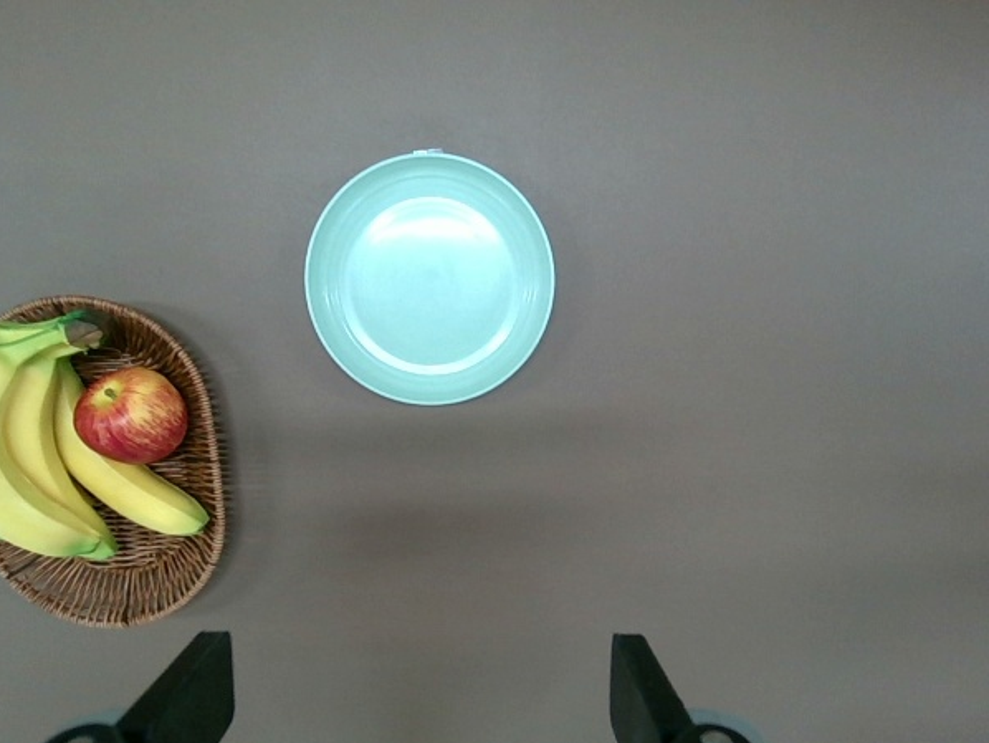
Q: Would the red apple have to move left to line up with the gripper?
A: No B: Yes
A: A
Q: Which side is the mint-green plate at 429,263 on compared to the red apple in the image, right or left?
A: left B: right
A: B
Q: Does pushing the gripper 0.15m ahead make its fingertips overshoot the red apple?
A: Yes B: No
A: B
